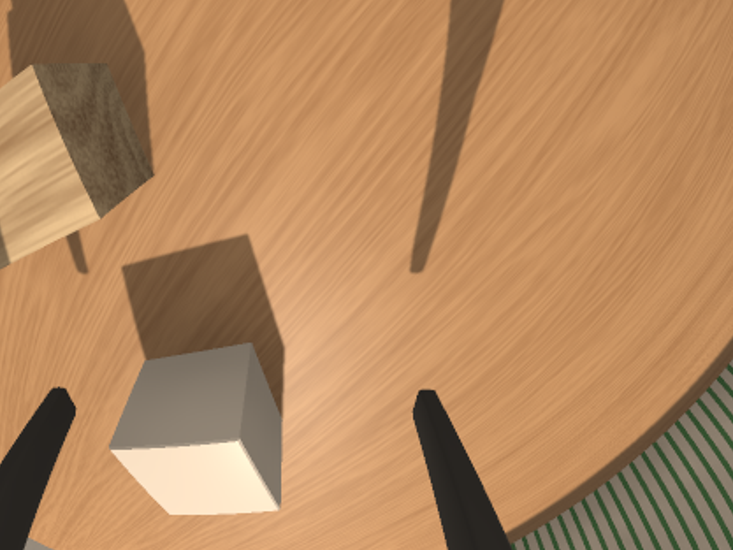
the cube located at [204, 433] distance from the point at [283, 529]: 16.6 centimetres.
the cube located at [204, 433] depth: 9.9 centimetres.
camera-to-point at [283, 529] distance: 21.3 centimetres.
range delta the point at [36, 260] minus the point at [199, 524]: -9.7 centimetres.
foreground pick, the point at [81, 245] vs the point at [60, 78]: The point at [60, 78].
